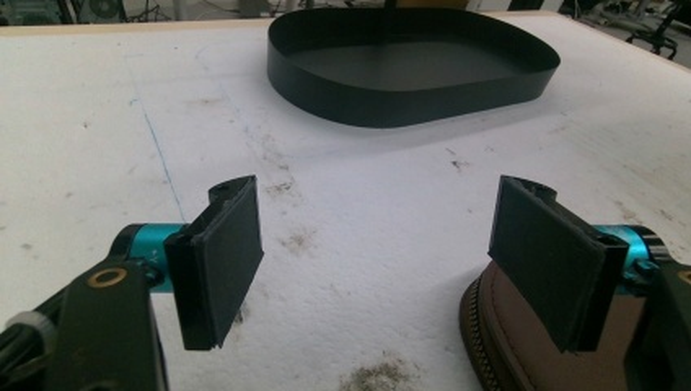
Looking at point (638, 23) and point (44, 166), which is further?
point (638, 23)

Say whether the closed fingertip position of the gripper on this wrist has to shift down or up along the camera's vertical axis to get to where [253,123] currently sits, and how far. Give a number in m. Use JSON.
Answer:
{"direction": "up", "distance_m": 0.056}

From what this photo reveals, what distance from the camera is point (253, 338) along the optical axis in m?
0.14

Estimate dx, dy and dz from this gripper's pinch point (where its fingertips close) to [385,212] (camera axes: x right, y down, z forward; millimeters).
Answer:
(13, 2, 84)

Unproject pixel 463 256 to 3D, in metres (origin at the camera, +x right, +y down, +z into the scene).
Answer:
(0.061, 0.032, 0.184)

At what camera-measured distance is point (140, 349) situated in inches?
1.90

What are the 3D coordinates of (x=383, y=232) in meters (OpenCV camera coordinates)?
(0.020, 0.019, 0.187)

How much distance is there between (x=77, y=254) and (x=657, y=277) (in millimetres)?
194

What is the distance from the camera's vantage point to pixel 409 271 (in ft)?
0.56

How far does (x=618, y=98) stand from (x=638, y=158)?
0.13 metres

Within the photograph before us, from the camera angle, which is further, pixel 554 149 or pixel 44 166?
pixel 554 149

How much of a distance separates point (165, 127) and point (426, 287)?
182 mm

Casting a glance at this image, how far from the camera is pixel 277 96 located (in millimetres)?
267

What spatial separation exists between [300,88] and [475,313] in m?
0.18

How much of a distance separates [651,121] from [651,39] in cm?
356.9

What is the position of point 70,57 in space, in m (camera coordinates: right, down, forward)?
(-0.205, -0.103, 0.262)

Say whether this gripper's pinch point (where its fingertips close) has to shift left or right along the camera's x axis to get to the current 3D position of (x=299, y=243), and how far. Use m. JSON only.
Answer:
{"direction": "left", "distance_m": 0.032}

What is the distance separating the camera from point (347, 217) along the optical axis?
0.19m

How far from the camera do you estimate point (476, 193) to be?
0.22m

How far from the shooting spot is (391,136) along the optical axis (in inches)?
10.01

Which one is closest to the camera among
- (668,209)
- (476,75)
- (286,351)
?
(286,351)

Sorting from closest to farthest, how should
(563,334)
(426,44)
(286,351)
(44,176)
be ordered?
(563,334) → (286,351) → (44,176) → (426,44)

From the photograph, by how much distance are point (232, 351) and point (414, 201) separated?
0.12 metres

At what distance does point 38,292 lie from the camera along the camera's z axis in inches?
5.39

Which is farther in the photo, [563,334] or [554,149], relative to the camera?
[554,149]

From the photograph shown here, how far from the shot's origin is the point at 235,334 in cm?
13.7

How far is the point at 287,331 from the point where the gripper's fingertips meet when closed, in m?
0.06
